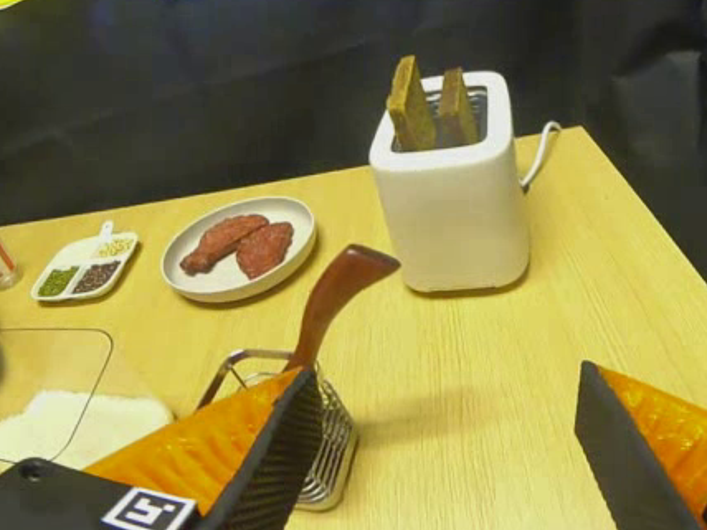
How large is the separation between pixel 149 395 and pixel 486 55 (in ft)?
0.894

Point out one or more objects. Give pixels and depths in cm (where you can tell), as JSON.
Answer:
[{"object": "wooden table", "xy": [476, 477], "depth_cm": 12.8}, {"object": "wooden spoon", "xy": [334, 294], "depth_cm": 10.9}, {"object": "wire chopstick holder", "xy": [336, 421]}, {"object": "white toaster", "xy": [450, 207], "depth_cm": 16.3}]

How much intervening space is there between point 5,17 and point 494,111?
13.28 inches

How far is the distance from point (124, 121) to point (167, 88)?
4.2 centimetres

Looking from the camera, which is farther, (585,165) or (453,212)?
(585,165)

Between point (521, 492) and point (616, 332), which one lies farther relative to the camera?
point (616, 332)

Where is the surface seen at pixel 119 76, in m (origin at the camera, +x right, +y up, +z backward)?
(-0.157, 0.127, -0.300)

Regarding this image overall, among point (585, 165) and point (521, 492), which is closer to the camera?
point (521, 492)

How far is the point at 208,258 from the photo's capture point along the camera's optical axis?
0.781 feet

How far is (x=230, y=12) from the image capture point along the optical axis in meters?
0.273

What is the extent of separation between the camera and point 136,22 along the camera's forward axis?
27.7 centimetres

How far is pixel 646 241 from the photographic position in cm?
17.7

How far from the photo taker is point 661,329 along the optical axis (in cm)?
14.5

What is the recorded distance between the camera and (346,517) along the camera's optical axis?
0.128 meters

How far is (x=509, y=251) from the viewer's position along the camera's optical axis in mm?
172

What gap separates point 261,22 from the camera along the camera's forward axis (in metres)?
0.277

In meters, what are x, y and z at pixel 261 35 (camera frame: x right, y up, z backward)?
(-0.059, 0.149, -0.282)

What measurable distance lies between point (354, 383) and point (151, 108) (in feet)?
0.816
